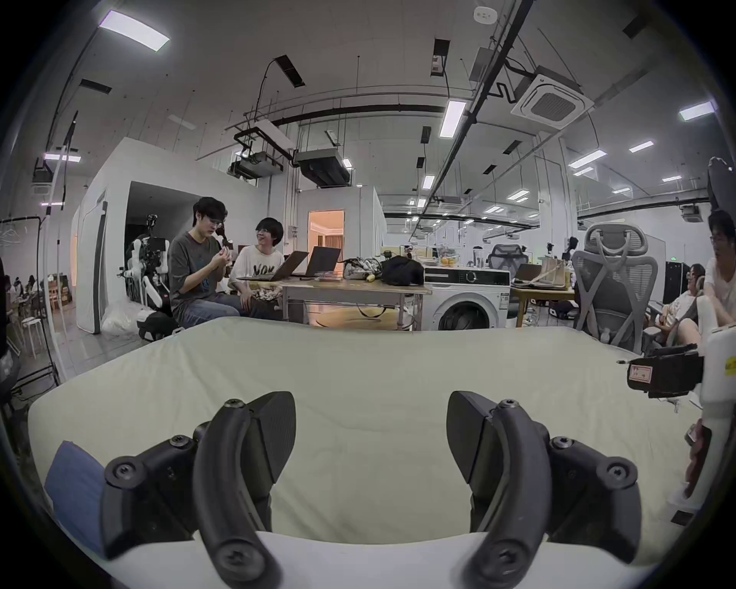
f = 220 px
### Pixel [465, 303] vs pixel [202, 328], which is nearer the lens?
Pixel [202, 328]

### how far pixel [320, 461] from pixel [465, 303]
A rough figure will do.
About 1.2 m

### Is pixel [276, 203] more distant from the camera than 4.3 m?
Yes

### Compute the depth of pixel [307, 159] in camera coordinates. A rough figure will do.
About 4.5 m

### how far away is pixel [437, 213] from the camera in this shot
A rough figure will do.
About 7.8 m

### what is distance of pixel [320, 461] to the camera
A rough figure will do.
About 0.3 m

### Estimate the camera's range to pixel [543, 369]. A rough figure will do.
About 0.5 m

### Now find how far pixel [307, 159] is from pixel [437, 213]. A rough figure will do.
About 5.3 m

